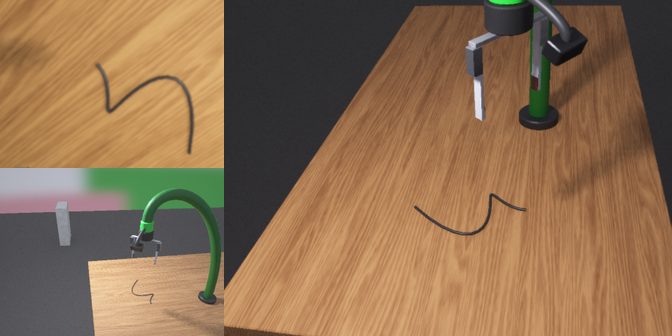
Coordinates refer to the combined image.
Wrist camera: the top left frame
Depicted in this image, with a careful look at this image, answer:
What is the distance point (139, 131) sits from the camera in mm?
409

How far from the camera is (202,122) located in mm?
391

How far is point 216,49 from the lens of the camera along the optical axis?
0.350m

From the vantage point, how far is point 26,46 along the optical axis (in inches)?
14.95

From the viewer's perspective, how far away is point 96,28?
0.359 meters

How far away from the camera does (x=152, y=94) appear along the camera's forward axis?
384mm
